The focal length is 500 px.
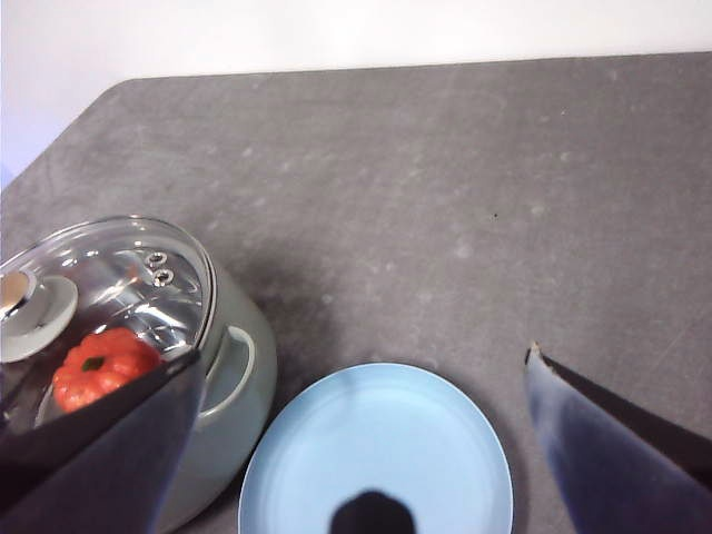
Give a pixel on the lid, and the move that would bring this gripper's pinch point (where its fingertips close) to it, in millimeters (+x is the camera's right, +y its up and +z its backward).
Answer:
(106, 279), offset (-231, 13, -317)

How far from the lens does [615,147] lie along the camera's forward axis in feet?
1.743

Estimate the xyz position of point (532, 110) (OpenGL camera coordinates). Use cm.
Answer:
(20.1, 18.6, -60.4)

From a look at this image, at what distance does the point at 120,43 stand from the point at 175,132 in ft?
0.853

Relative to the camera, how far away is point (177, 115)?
0.820 m

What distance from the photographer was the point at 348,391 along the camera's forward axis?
417mm

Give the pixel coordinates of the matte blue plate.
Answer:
(378, 456)

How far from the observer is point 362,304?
0.492 metres

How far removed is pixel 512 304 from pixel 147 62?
80.9 cm

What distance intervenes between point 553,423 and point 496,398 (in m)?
0.318

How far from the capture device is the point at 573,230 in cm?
48.0

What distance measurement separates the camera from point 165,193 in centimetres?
69.0

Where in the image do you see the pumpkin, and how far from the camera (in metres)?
(104,368), 0.381 metres

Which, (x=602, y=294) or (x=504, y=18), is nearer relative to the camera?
(x=602, y=294)

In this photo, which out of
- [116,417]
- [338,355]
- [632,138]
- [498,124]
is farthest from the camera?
[498,124]

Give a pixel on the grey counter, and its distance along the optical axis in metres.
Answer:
(445, 200), 0.549 metres

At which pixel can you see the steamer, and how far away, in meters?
[228, 384], 0.349 meters

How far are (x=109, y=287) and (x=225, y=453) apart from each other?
0.654ft

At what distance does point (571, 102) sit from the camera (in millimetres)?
593

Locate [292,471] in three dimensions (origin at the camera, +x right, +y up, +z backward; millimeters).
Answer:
(-10, -27, -66)

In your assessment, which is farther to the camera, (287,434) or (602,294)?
(602,294)

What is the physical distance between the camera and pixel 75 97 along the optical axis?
3.439ft
